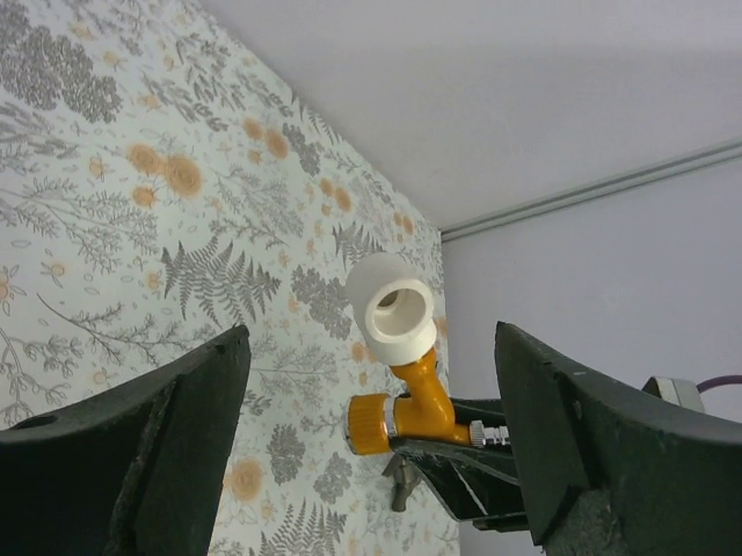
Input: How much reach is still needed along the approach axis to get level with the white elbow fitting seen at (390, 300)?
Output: About 2.1 inches
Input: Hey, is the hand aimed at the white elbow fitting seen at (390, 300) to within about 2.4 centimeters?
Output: No
